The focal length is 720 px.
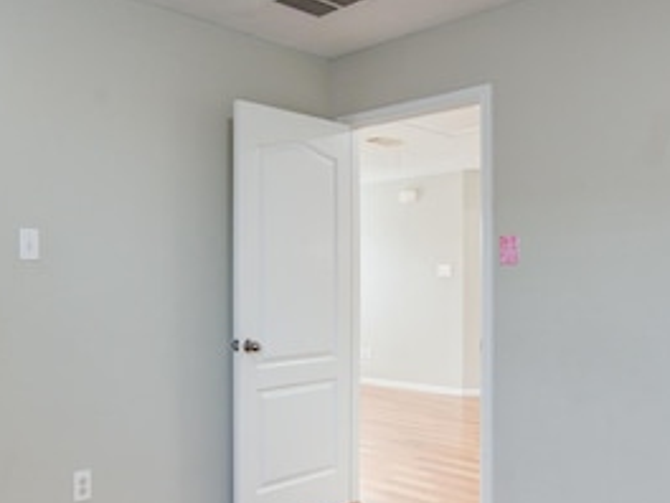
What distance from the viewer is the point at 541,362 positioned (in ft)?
10.7

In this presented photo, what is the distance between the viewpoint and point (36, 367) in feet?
9.15

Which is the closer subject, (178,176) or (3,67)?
(3,67)

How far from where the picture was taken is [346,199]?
159 inches

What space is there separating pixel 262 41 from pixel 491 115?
1.25 m

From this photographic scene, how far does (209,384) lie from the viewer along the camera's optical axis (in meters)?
3.47

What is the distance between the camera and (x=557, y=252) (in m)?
3.25

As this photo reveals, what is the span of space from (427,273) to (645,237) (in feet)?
17.5

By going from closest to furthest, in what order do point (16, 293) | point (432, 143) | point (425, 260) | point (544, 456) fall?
point (16, 293) < point (544, 456) < point (432, 143) < point (425, 260)

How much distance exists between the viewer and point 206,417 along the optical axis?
3445 millimetres

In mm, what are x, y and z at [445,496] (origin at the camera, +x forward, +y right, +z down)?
(4200, 621, 1426)

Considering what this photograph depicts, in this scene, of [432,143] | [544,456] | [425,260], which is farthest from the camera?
[425,260]

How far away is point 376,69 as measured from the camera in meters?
3.96

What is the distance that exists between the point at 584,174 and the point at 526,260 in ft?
1.45

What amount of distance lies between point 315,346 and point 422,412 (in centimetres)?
340

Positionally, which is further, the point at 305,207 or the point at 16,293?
the point at 305,207

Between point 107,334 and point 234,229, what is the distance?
0.79 m

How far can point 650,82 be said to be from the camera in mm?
3019

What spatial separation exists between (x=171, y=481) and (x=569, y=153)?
2316 millimetres

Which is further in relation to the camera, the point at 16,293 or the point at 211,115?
the point at 211,115

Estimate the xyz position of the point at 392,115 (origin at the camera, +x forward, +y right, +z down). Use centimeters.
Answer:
(386, 28, -71)

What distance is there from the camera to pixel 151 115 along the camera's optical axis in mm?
3261

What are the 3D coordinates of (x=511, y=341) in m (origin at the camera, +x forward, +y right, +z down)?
(3.35, 0.78, 0.42)
